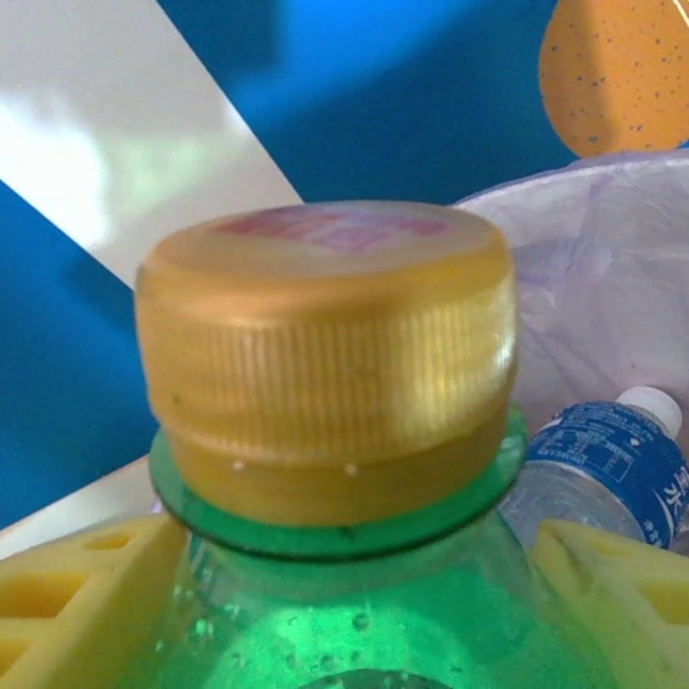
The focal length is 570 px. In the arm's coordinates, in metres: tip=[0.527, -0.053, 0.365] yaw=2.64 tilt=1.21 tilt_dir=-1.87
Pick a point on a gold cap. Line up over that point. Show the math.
Gold cap: pixel (327, 345)
Going straight down, the gripper lands at: (361, 546)
Gap right in the picture ≈ 0.021 m, ignoring height (the point only appears left of the landing spot because of the viewpoint)
Gap up in the picture ≈ 0.000 m
Picture right, in the arm's axes = (cos(yaw), sin(yaw)) = (cos(2.64), sin(2.64)) = (-0.877, 0.481)
Picture up, in the arm's axes = (-sin(yaw), cos(yaw)) = (-0.481, -0.877)
Move = gap right × picture right + gap up × picture up = 0.021 × (-0.877, 0.481) + 0.000 × (-0.481, -0.877) = (-0.018, 0.010) m
New position = tip + move = (0.527, -0.053) + (-0.018, 0.010) = (0.509, -0.043) m
Length of the move = √((-0.018)² + 0.010²) = 0.021 m
Lined up already (within 0.02 m)? 0.021 ≥ 0.02, so no
